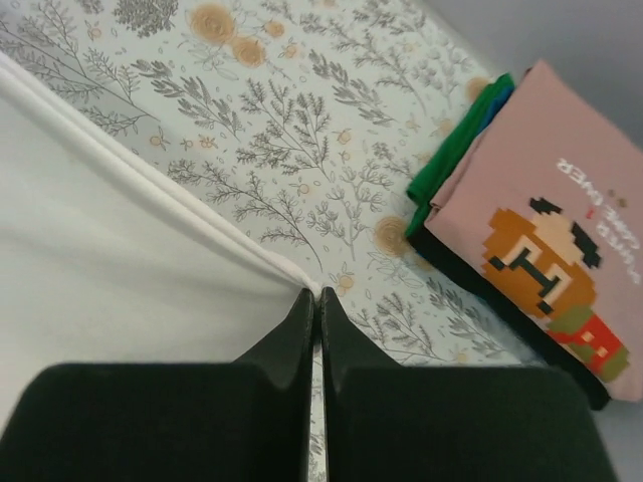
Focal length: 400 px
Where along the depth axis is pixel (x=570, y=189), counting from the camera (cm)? It's 33.8 centimetres away.
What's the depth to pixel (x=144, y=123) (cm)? It's about 33.6 centimetres away.
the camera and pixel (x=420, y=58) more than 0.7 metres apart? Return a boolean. false
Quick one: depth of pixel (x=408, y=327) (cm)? 37.1 centimetres.
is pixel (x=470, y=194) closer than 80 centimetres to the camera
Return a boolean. true
